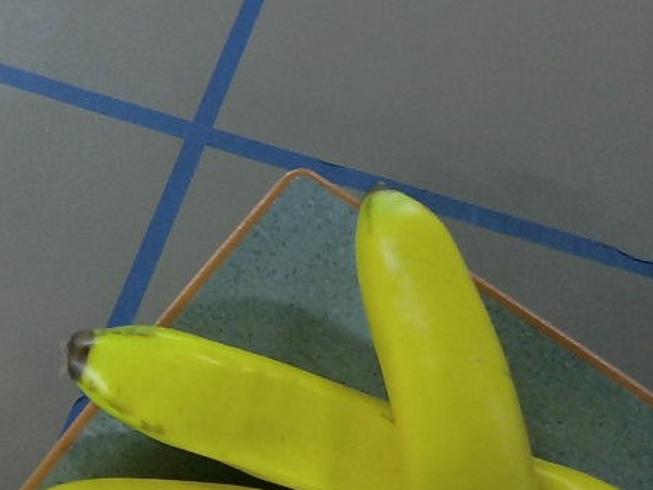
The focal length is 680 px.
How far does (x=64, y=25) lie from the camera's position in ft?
1.142

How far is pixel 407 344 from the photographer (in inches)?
6.89

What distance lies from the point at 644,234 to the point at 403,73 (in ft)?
0.466

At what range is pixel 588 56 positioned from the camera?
0.362 metres

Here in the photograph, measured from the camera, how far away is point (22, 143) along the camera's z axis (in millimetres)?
324

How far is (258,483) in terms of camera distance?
0.214m

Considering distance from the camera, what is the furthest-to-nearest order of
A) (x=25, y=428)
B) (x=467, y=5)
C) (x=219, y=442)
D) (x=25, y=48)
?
(x=467, y=5)
(x=25, y=48)
(x=25, y=428)
(x=219, y=442)

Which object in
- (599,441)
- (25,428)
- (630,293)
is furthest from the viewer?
(630,293)

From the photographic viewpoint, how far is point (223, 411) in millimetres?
194

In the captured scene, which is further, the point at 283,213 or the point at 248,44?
the point at 248,44

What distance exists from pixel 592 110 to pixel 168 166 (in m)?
0.215

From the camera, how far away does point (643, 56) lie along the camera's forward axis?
0.364 metres

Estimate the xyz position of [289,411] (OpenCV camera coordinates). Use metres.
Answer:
(-0.011, 0.049, 0.194)

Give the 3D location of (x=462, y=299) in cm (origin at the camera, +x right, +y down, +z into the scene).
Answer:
(3.6, 1.5, 18.0)

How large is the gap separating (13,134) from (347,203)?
17.7 centimetres

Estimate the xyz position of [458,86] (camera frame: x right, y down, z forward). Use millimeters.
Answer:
(67, -80, 350)

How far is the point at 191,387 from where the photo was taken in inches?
7.68

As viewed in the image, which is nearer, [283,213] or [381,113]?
[283,213]

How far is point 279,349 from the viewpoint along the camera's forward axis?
23.5 centimetres

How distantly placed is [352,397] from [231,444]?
3.8 centimetres

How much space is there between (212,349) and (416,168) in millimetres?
167

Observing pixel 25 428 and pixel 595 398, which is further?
pixel 25 428
